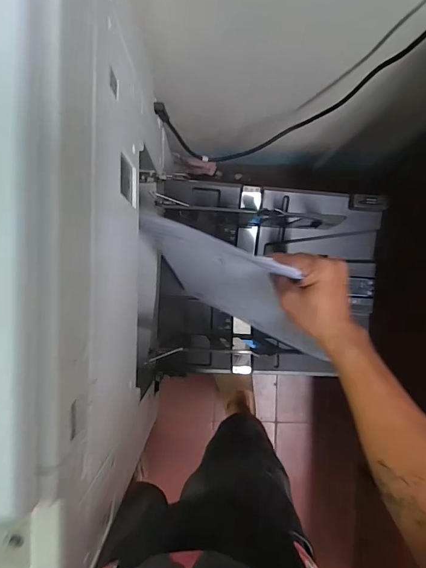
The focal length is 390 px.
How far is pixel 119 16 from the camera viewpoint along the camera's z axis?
40.6 cm

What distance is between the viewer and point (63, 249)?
264mm

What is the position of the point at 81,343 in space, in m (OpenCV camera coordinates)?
(-0.101, 0.046, 0.303)

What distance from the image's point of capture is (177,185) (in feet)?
2.54

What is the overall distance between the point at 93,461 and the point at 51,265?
0.19 meters

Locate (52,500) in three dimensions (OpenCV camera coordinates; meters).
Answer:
(-0.105, 0.143, 0.255)

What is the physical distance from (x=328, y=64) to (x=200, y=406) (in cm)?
98.8

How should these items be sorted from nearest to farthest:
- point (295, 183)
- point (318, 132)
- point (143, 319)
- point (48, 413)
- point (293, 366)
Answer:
point (48, 413)
point (293, 366)
point (143, 319)
point (318, 132)
point (295, 183)

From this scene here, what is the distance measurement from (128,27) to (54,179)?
11.30 inches

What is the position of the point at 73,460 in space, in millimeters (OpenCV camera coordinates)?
(-104, 132, 291)

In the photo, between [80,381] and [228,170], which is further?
[228,170]

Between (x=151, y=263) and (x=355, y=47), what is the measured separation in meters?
0.56

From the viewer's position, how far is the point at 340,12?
22.88 inches

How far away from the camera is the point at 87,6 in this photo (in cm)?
30.8

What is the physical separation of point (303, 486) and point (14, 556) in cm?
109.4

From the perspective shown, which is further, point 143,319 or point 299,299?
point 143,319

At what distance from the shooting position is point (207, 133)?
0.94 metres

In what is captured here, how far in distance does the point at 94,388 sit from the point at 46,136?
0.21m

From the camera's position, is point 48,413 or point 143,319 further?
point 143,319

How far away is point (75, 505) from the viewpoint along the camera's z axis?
295mm

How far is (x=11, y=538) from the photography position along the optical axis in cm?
27.4

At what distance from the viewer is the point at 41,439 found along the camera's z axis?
0.821 ft

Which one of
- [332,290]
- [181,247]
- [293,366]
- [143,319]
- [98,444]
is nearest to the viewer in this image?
[98,444]
